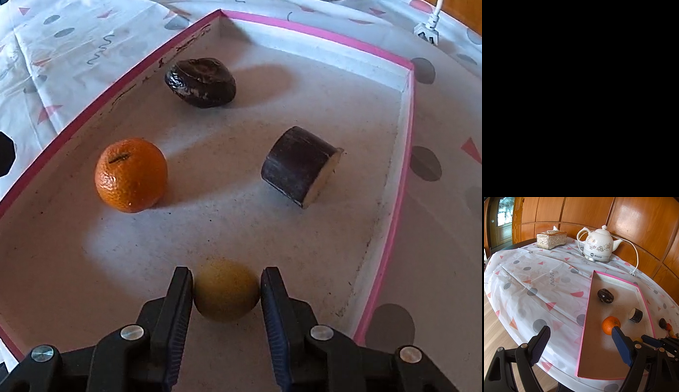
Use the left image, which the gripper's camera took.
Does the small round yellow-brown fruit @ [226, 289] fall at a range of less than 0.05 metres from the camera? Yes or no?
no
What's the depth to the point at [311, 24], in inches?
10.2 inches
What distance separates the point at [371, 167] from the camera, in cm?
17.6 centimetres
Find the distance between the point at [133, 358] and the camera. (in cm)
6.7 centimetres
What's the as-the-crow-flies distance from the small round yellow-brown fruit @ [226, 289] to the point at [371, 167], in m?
0.124 metres
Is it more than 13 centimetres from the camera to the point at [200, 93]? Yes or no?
yes
